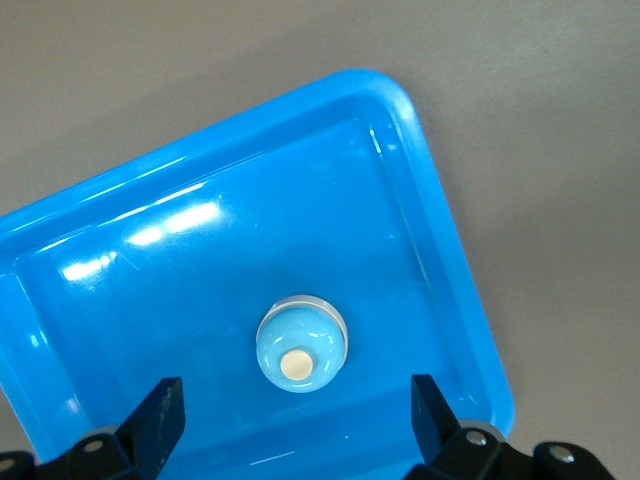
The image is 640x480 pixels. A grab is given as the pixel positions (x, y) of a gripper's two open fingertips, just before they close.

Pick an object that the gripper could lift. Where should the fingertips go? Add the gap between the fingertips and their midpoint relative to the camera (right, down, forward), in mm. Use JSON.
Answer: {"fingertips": [[245, 320], [362, 358]], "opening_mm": 84, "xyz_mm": [-13, 66, 264]}

